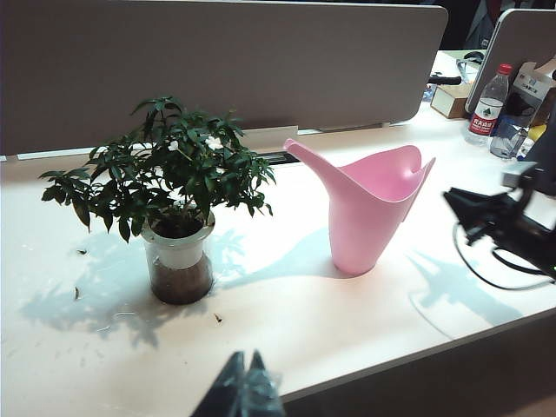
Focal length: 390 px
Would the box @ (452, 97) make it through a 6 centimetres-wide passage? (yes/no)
no
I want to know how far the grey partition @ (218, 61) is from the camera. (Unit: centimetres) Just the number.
92.0
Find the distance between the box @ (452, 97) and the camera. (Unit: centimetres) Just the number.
133.5
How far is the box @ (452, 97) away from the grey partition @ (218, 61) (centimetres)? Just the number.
82.9
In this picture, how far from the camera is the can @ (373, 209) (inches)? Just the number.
23.5
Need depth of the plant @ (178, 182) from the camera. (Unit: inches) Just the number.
18.9
